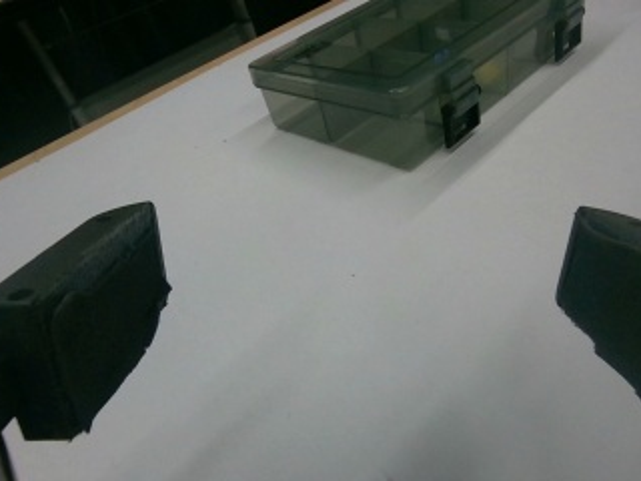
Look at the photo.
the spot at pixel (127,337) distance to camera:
8.0 cm
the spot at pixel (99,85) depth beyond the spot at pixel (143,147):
139.9 cm
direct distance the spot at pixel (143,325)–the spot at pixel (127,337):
0.5 cm
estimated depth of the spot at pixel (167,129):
36.8 cm
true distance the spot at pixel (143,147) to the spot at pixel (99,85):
167.5 cm
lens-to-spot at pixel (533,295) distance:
15.6 cm
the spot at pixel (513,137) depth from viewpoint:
23.4 cm
